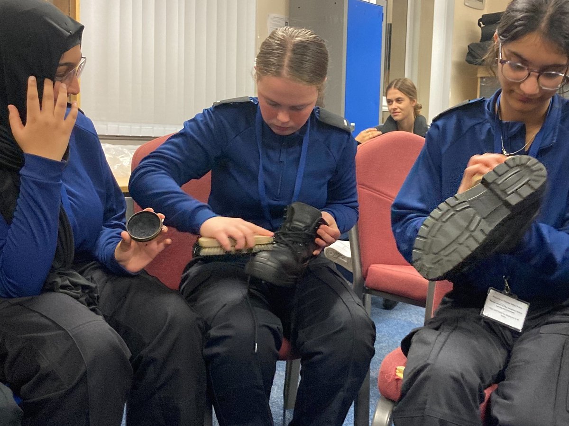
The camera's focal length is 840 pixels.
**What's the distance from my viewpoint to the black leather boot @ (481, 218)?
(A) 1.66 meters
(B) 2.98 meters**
A

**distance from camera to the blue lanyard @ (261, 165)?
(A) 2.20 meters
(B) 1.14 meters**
A

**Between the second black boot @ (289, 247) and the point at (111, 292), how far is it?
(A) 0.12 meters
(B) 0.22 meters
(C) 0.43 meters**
C

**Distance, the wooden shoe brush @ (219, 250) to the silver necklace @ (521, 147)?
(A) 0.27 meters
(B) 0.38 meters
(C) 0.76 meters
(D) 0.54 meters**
C

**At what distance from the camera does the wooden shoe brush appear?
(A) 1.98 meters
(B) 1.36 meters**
A

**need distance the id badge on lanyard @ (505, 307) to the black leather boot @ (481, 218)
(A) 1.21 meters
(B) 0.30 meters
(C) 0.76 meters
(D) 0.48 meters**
B

